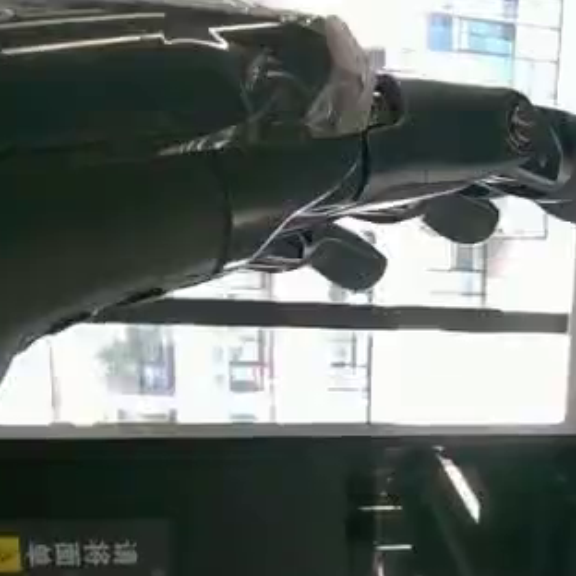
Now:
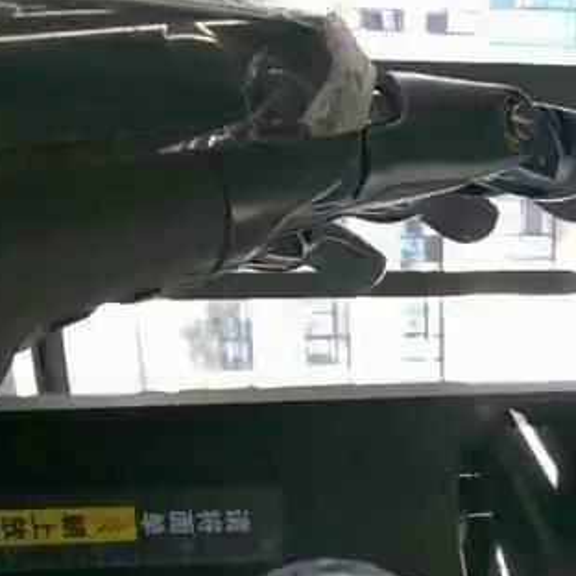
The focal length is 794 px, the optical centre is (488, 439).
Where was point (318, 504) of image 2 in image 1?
[209, 538]
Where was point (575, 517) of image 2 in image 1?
[459, 555]
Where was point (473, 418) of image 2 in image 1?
[363, 458]
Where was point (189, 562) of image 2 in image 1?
out of view
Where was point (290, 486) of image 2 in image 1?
[182, 519]
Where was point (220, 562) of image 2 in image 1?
out of view
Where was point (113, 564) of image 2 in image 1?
out of view
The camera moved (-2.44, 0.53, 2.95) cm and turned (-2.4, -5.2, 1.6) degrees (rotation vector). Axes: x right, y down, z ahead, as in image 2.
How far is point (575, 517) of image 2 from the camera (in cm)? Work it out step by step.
In image 1: (459, 555)
Lens distortion: small
Without the rotation = (459, 555) rotated by (2.4, 5.2, -1.6) degrees = (534, 521)
Parallax in x = 534 - 575 = -41 px
Pixels from centre = 534 - 488 = 46 px
Depth = (focal length * move right - pixels from centre * move ahead) / parallax = (794 * (-2.44) - 46 * 2.95) / (-41) = (-1937.36 - 135.7) / (-41) = -2073.06 / (-41) = 50.6 cm
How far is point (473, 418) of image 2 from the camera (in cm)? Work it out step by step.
In image 1: (363, 458)
Lens distortion: small
Without the rotation = (363, 458) rotated by (2.4, 5.2, -1.6) degrees = (436, 427)
Parallax in x = 436 - 473 = -37 px
Pixels from centre = 436 - 488 = -52 px
Depth = (focal length * move right - pixels from centre * move ahead) / parallax = (794 * (-2.44) - (-52) * 2.95) / (-37) = (-1937.36 - (-153.4)) / (-37) = -1783.96 / (-37) = 48.2 cm
